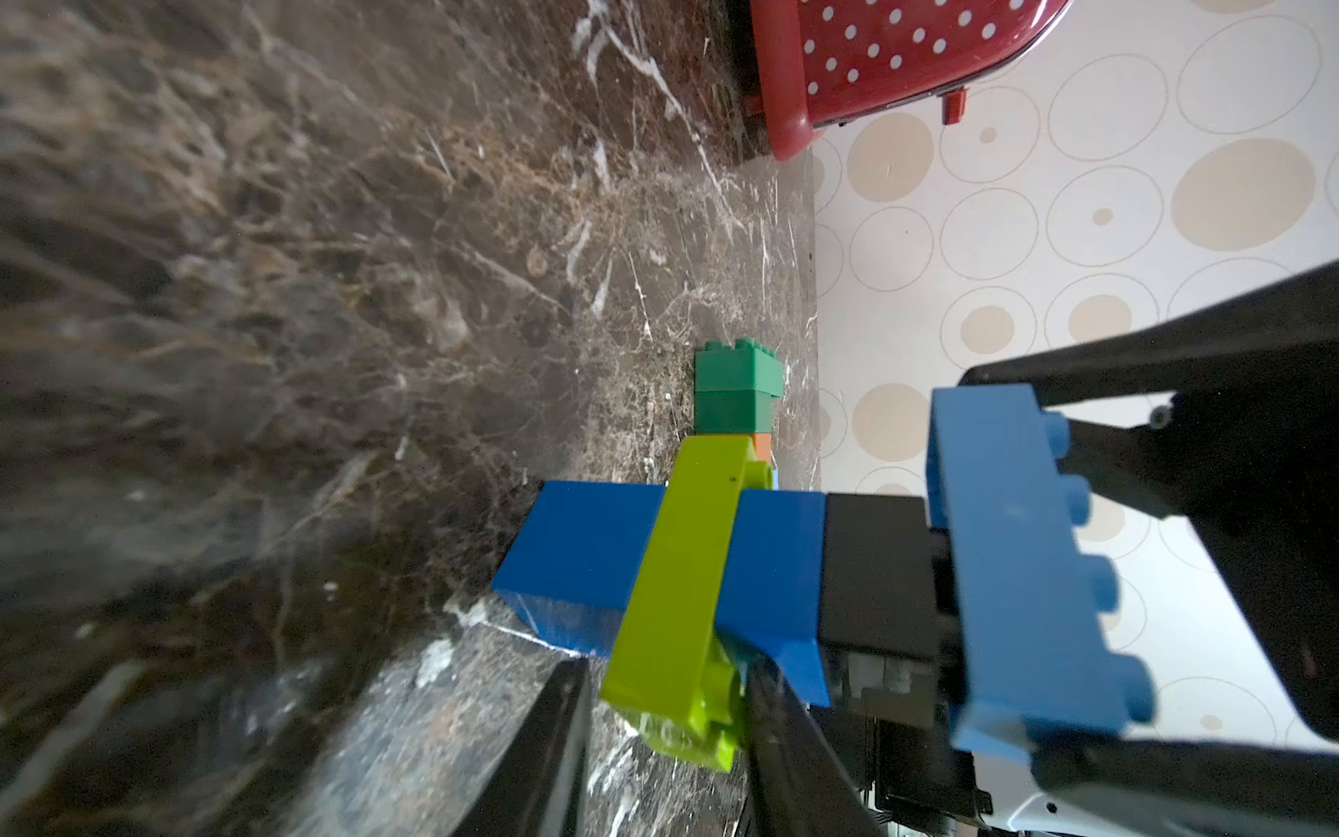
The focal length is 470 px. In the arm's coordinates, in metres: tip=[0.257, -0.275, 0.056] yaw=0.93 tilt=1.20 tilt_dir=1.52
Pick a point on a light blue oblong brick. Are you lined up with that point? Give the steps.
Light blue oblong brick: pixel (1015, 566)
Where the gripper would land if lowered vertically: (663, 683)
Error right in the image ~ 0.011 m
Error up in the image ~ 0.026 m
Image right, in the arm's axes = (cos(yaw), sin(yaw)) = (cos(0.93), sin(0.93)) = (0.598, 0.802)
Image up, in the arm's axes = (-sin(yaw), cos(yaw)) = (-0.802, 0.598)
Move = error right * image right + error up * image up = 0.011 * (0.598, 0.802) + 0.026 * (-0.802, 0.598) = (-0.014, 0.024) m
New position = tip + move = (0.257, -0.275) + (-0.014, 0.024) = (0.243, -0.251) m
Length of the move = sqrt((-0.014)**2 + 0.024**2) = 0.028 m
Lined up (within 0.02 m)? 0.028 >= 0.02, so no
